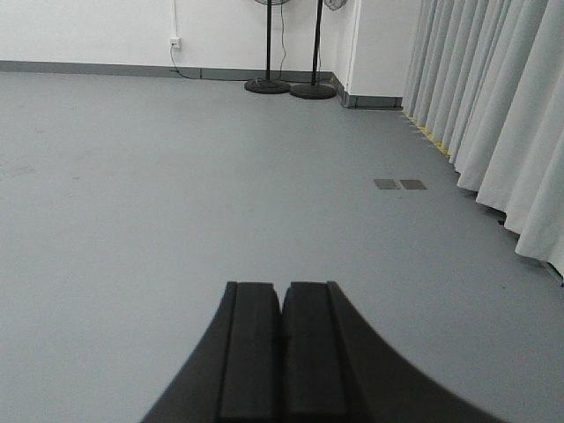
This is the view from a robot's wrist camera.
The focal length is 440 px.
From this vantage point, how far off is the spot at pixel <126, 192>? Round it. 7 ft
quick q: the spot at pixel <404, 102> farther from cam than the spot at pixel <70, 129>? yes
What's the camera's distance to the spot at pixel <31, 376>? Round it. 4 ft
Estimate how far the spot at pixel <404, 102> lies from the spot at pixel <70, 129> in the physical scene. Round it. 7 ft
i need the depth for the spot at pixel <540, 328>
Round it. 5 ft
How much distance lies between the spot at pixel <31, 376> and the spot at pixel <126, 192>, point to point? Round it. 3 ft
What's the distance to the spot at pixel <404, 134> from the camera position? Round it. 9 ft
